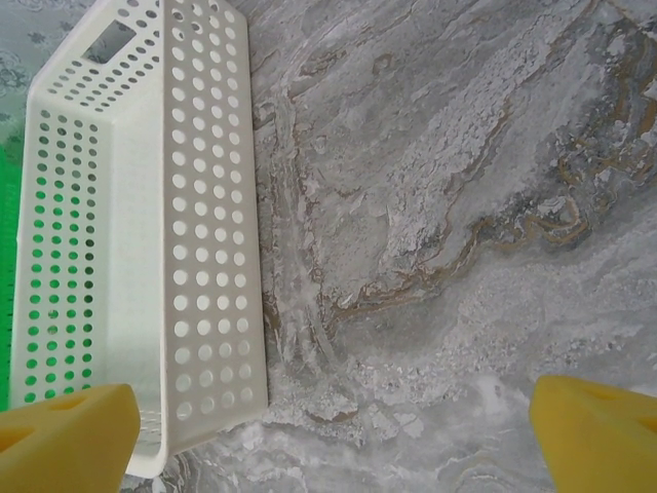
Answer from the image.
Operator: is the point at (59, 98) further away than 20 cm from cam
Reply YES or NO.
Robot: YES
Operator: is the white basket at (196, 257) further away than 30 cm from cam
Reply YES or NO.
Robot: NO
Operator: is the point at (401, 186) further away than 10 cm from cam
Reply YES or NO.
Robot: YES
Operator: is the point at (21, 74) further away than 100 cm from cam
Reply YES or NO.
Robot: NO
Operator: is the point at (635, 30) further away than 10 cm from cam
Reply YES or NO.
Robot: YES
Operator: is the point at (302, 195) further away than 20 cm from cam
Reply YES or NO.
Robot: YES
